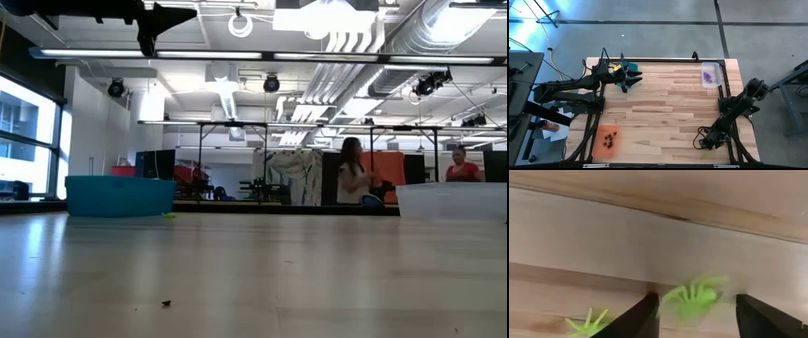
Operator: distance camera the spot at pixel column 775, row 204
(Unit: cm) Round it.
Robot: 6
Operator: distance camera the spot at pixel column 517, row 175
(Unit: cm) Round it.
Robot: 6
Operator: distance camera the lime-green trinket located at column 698, row 293
(Unit: cm) Round it.
Robot: 10
